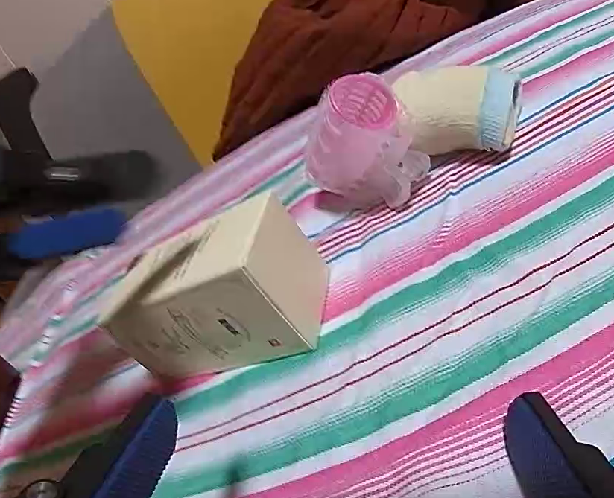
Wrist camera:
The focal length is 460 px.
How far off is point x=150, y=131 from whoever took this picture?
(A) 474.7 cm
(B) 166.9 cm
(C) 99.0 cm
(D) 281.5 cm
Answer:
(C)
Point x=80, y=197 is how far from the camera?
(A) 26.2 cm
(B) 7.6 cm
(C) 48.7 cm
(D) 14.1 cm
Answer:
(D)
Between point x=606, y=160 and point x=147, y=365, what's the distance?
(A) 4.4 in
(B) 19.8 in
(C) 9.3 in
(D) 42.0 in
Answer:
(C)
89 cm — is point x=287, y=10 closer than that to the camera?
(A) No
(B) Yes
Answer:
(B)
